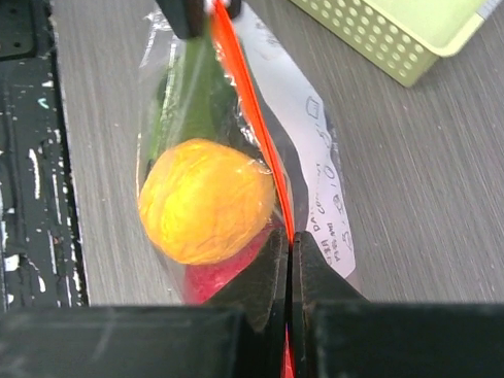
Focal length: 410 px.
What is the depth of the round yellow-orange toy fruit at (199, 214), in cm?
18.7
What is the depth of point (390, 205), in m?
0.41
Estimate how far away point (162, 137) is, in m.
0.19
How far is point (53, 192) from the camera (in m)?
0.38
